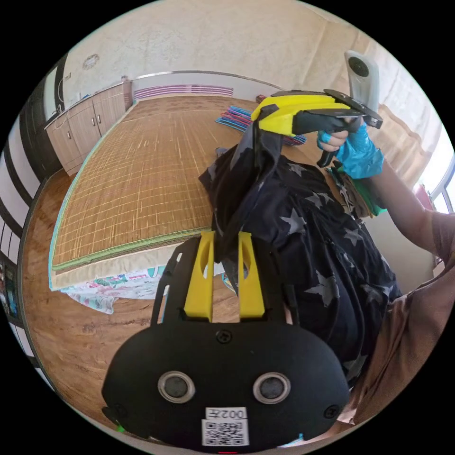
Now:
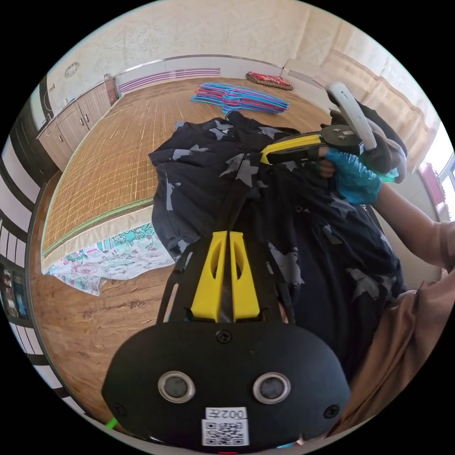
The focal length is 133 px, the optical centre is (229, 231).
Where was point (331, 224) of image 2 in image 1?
[346, 252]
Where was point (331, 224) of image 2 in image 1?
[347, 252]
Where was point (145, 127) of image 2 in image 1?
[179, 145]
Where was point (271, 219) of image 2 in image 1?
[313, 251]
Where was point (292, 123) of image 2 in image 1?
[307, 157]
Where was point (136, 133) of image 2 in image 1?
[170, 150]
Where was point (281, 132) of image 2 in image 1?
[307, 171]
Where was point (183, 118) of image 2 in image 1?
[218, 143]
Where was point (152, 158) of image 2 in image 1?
[205, 184]
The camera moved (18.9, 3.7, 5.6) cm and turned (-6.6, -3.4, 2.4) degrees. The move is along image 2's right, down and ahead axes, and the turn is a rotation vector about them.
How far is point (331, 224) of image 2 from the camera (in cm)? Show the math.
In image 1: (347, 252)
Lens distortion: too large to triangulate
Estimated depth ≈ 31.4 cm
